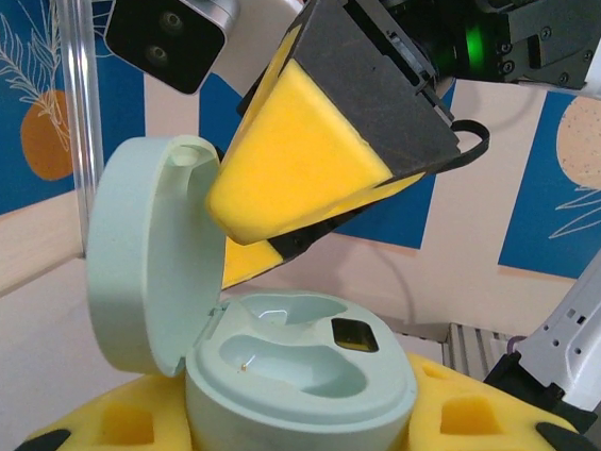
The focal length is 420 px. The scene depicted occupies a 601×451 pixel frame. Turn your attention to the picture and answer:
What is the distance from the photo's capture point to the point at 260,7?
16.1 centimetres

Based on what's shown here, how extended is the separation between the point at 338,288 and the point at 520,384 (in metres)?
0.415

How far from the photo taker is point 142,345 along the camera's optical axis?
0.056 m

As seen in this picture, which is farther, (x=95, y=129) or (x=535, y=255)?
(x=95, y=129)

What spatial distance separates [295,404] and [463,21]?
22.2 cm

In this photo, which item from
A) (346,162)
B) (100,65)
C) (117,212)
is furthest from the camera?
(100,65)

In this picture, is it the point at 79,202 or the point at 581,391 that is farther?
the point at 79,202

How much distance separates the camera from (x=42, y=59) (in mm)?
693

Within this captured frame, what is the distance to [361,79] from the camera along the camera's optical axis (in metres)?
0.101

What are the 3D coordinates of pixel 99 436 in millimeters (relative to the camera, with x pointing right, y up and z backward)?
(-30, -32, -62)

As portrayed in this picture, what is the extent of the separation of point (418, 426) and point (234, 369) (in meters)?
0.028

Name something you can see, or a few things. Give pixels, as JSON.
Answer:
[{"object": "case", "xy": [300, 391]}, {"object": "round lid", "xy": [151, 259]}]

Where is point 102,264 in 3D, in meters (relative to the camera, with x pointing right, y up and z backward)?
(-0.025, -0.005, -0.053)

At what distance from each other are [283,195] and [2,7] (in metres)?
0.751

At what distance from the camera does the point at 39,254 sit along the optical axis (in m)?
0.760

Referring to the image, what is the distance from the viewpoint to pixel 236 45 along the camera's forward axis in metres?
0.170

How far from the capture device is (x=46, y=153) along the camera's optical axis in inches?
28.97

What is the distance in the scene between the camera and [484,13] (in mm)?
201
